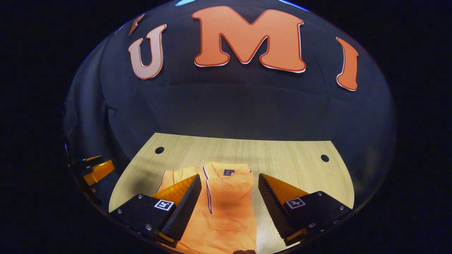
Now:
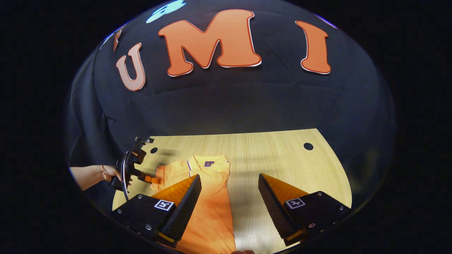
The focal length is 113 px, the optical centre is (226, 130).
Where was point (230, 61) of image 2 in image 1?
[274, 62]
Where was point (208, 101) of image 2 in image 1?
[236, 101]
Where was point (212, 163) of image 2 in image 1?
[233, 171]
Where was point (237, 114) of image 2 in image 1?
[264, 120]
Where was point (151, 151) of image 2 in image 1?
[156, 151]
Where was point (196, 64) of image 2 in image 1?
[234, 56]
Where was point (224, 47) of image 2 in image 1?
[270, 45]
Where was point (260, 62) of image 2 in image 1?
[304, 69]
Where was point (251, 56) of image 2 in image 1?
[296, 62]
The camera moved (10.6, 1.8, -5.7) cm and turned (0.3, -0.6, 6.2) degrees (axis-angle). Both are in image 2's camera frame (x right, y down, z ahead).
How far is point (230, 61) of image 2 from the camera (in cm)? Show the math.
Same point in image 1: (274, 62)
Lens distortion: too large to triangulate
Depth: about 31.4 cm
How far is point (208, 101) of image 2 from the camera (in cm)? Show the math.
Same point in image 1: (236, 101)
Lens distortion: too large to triangulate
Depth: about 46.1 cm
